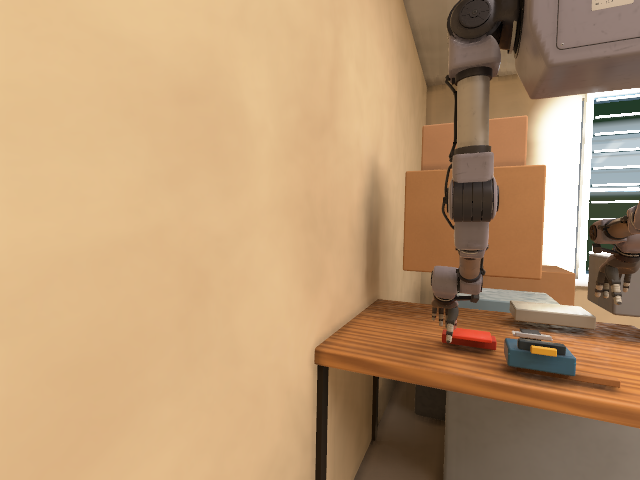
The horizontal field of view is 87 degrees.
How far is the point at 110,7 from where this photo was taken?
43.5 centimetres

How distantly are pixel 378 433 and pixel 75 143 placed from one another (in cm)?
199.2

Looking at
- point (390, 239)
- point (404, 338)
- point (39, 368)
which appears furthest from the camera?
point (390, 239)

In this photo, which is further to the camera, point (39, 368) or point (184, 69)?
point (184, 69)

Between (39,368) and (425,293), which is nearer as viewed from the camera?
(39,368)

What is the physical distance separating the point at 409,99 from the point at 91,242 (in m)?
2.599

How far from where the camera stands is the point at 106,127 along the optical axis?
435 mm

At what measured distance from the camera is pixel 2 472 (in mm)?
348

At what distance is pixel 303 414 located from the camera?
1.012 metres

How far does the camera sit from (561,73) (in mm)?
555

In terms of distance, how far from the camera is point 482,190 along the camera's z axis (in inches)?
25.78

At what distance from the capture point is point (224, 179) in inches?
25.57

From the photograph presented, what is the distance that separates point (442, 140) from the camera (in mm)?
1366

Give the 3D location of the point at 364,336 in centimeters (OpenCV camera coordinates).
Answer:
(15.9, 34.5, 119.9)

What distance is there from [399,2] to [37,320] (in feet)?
8.173

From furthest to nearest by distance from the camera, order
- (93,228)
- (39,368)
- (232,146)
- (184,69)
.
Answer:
(232,146) → (184,69) → (93,228) → (39,368)

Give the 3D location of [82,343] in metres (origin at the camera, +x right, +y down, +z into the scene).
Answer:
(-0.295, 0.129, 0.417)

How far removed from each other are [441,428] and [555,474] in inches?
26.75

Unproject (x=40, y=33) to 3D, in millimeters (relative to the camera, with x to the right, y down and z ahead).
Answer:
(-305, -225, 366)

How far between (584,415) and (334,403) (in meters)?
0.763

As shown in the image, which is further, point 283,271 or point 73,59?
point 283,271

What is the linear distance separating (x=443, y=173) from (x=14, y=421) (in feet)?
4.474

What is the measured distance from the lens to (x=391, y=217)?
2.102 metres
